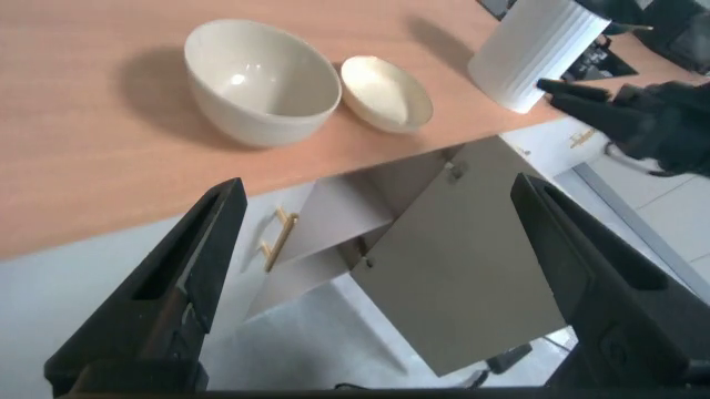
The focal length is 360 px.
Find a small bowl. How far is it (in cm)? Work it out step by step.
Pixel: (385, 95)
Edge pixels: (341, 69), (427, 121)
Apparent span = sqrt((427 - 341)**2 + (121 - 69)**2) = 100 px
Actual span ~ 13.7 cm
Distance from the camera = focal length * actual span / apparent span = 360 * 13.7 / 100 = 49.3 cm
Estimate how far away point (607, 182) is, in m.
2.307
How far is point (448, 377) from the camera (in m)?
1.158
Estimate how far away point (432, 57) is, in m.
0.707
